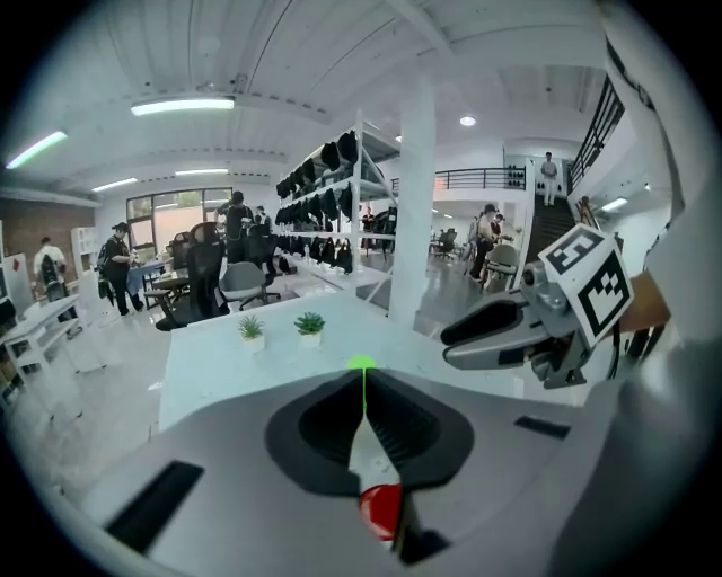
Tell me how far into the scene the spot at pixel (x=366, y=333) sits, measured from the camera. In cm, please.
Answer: Approximately 48.8 cm.
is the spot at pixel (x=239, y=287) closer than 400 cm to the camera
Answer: Yes.
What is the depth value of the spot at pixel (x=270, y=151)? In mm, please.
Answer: Approximately 2882 mm.
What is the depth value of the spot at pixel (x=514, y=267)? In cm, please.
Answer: Approximately 198.3 cm.
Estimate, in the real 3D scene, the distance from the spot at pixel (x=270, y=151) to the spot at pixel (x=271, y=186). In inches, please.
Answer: Approximately 61.3 in.
